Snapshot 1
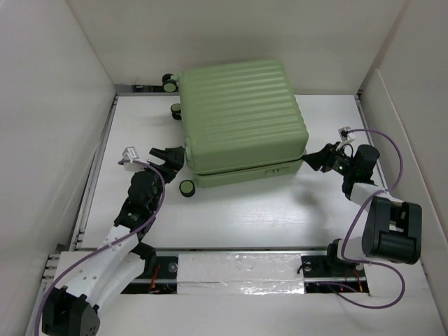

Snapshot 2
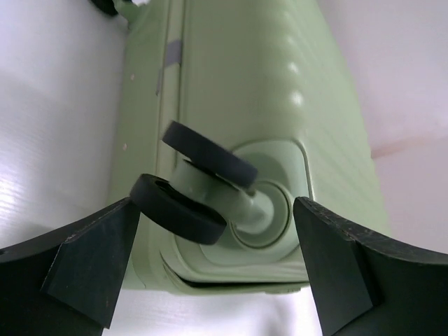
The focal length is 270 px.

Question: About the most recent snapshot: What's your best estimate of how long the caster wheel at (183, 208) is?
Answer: 2 in

